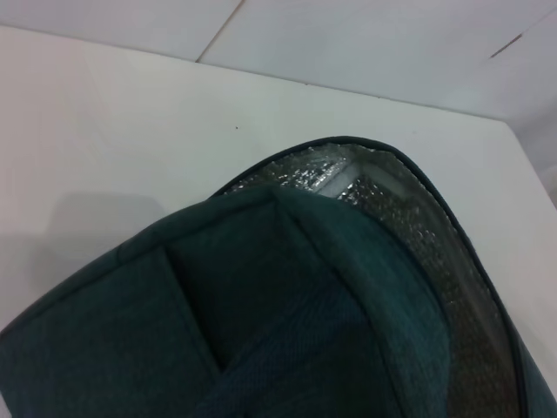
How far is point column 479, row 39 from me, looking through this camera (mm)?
Around 583 mm.
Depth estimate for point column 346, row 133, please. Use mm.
About 560 mm.
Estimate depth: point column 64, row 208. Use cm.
Looks like 32.1 cm.
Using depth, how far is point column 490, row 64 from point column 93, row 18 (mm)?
Estimated: 476 mm.
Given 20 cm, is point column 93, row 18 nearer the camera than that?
nope
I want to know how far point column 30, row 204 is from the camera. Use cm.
About 30.9 cm.
